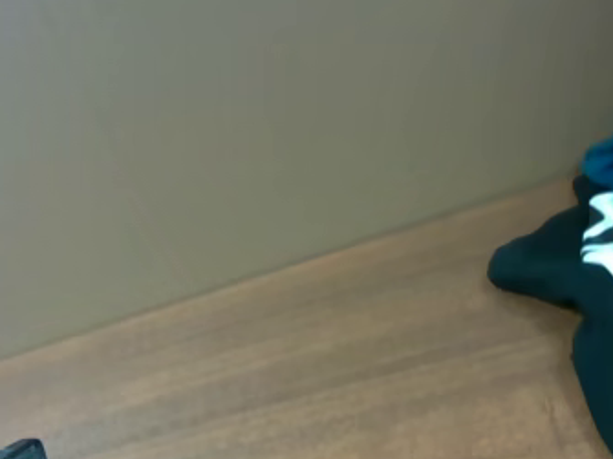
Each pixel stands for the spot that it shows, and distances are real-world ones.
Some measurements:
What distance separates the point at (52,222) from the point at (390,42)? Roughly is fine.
39 cm
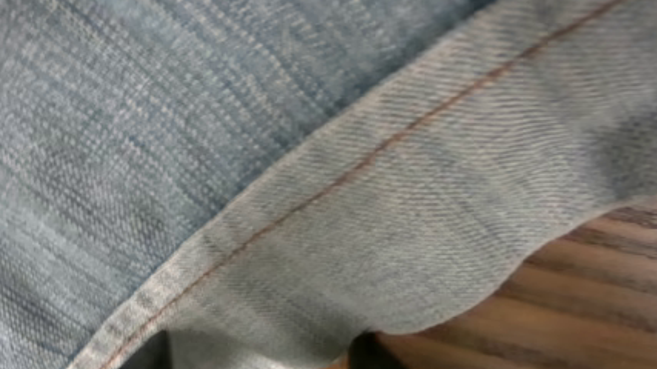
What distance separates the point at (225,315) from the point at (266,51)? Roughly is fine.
5 cm
